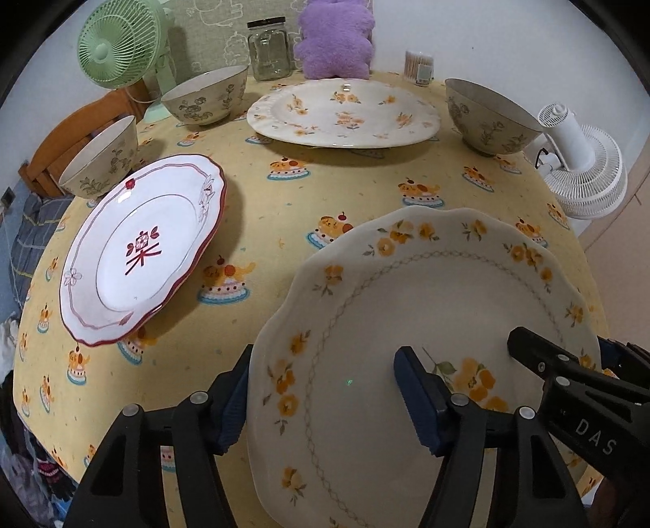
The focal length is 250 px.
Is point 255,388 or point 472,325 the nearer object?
point 255,388

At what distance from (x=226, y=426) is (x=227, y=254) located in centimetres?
12.3

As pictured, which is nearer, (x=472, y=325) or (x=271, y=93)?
(x=472, y=325)

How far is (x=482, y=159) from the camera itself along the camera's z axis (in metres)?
0.222

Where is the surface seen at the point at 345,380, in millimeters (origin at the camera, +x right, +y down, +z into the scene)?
(8, 47, 115)

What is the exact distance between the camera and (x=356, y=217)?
0.175 m

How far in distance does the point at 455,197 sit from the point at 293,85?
9.91 inches

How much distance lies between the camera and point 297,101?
0.248 metres

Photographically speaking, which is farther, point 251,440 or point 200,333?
point 200,333

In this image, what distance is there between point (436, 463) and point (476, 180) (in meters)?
0.239

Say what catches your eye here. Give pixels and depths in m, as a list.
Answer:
- table (284, 195): 0.188 m
- large floral plate (345, 114): 0.249 m
- yellow-flowered plate (426, 325): 0.130 m
- red-trimmed plate (142, 251): 0.162 m

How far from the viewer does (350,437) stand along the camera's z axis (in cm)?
10.3

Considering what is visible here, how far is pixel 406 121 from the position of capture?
0.219 metres

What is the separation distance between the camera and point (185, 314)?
0.143 meters

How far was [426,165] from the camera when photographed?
0.207m

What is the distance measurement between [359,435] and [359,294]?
0.071 metres

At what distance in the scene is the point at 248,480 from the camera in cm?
9.7

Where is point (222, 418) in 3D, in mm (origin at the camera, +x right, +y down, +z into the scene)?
(-34, 43, 66)
